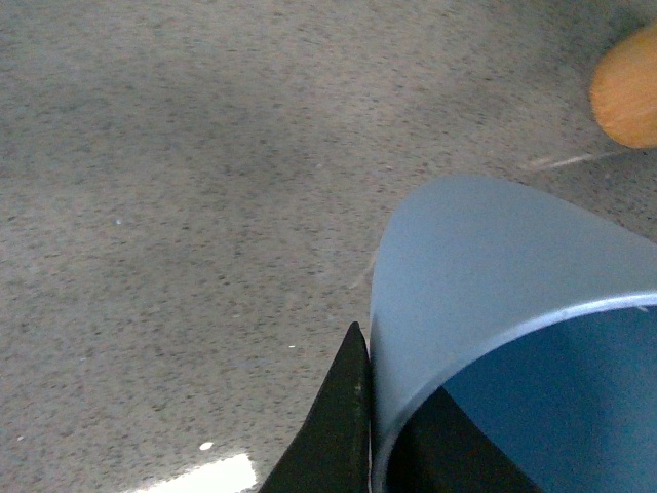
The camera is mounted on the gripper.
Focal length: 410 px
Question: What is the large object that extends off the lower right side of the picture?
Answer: It appears to be a blue cup.

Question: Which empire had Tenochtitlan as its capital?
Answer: The Aztec Empire

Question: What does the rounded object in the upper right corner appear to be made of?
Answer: It appears to be made of wood.

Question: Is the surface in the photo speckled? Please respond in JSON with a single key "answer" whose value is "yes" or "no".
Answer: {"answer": "yes"}

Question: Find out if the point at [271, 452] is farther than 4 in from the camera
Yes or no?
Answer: Yes.

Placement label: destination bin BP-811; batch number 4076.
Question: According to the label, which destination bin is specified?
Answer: The specified destination bin is BP-811.

